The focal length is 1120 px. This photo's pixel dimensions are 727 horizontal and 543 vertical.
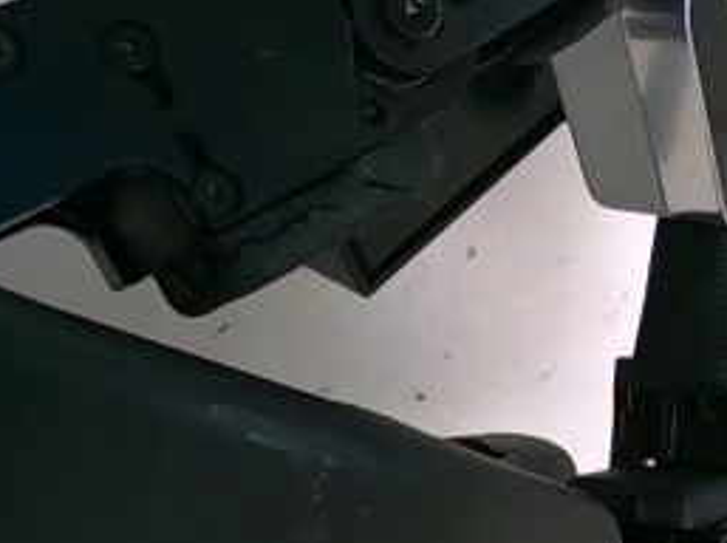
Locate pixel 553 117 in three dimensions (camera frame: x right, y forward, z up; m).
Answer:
(0.036, 0.208, 0.029)

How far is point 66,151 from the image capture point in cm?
7.7

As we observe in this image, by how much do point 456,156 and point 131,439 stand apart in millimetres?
138

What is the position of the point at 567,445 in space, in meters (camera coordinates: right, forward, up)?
(0.060, 0.321, -0.051)

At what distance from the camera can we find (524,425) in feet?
0.99

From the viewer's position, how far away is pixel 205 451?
6.6cm

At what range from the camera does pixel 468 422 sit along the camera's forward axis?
11.29 inches

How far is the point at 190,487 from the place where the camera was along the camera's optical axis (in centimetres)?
6.6

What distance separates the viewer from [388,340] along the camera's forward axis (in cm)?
25.9

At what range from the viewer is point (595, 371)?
31.8 centimetres

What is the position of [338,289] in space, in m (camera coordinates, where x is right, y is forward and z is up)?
(-0.005, 0.244, -0.004)

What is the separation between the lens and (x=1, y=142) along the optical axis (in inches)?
2.95

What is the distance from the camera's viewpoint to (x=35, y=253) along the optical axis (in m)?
0.19
